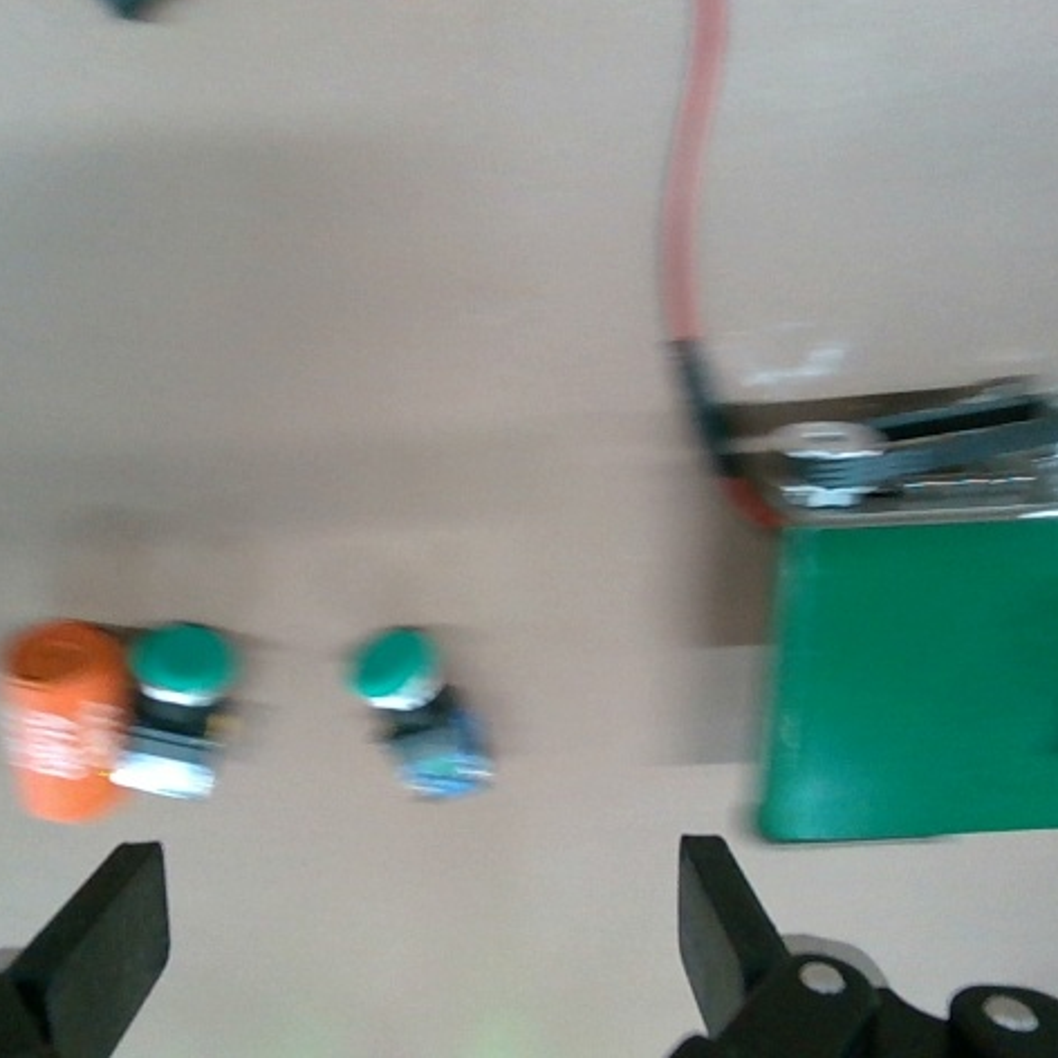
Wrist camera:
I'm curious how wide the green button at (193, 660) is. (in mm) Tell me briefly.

A grasp on the green button at (193, 660) requires a jaw opening of about 45 millimetres.

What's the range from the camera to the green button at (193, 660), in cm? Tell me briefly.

Looking through the camera, the green button at (193, 660) is about 37.0 centimetres away.

